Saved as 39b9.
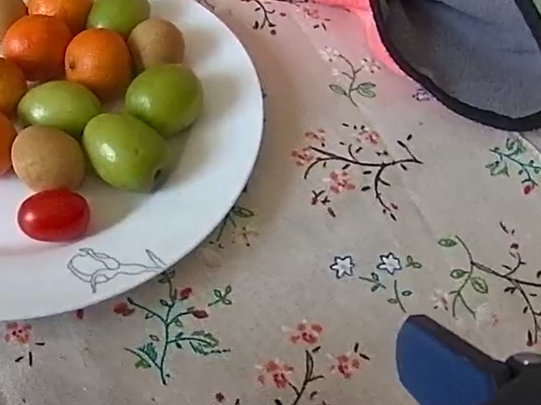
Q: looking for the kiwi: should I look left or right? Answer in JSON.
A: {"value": "left"}
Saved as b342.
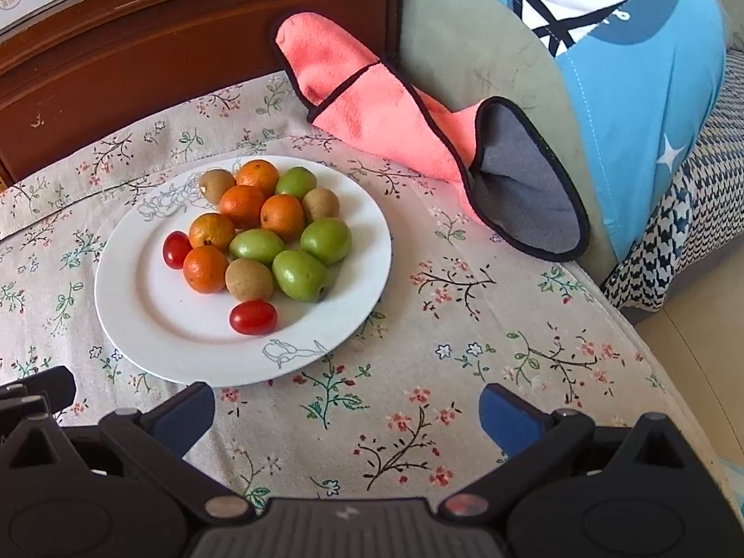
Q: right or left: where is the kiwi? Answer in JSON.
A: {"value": "left"}
